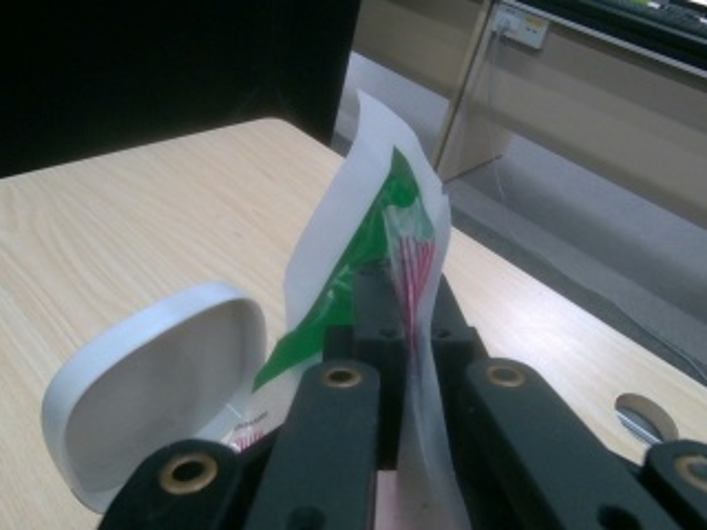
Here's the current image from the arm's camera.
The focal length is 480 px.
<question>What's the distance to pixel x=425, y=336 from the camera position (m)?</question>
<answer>0.085 meters.</answer>
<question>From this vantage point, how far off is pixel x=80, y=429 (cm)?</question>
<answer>12.7 centimeters.</answer>
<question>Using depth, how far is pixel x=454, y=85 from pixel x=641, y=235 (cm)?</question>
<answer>104.5 centimeters.</answer>
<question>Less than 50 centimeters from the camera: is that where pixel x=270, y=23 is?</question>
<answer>No.</answer>
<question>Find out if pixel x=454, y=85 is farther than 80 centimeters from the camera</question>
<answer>Yes.</answer>
